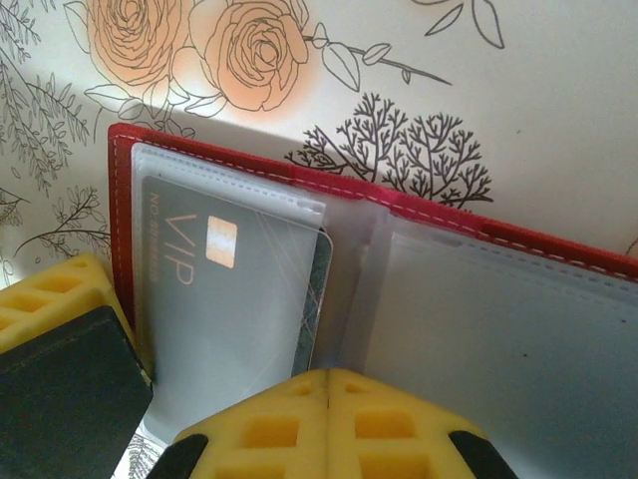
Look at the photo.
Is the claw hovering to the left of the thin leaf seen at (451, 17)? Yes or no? Yes.
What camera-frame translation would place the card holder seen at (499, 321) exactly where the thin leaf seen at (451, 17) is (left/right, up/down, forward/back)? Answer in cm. 1.1 centimetres left, then 5.8 centimetres up, then 0.5 centimetres back.
